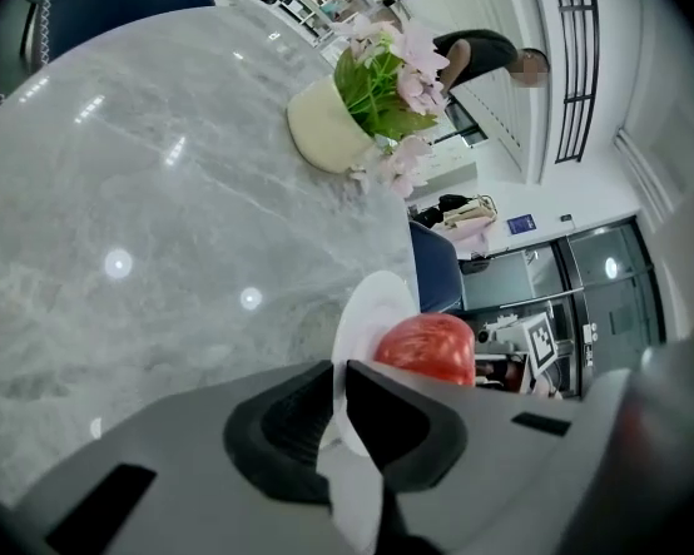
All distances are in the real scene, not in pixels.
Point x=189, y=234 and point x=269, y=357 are eleven centimetres apart.
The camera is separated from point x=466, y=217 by two hundred sixty-four centimetres.
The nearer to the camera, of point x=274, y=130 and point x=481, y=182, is point x=274, y=130.
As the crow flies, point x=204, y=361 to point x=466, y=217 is three hundred thirty-seven centimetres.
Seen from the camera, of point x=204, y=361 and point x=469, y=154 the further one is point x=469, y=154.
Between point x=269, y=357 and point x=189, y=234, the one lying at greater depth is point x=269, y=357.
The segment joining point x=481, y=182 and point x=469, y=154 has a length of fifty-seven centimetres.
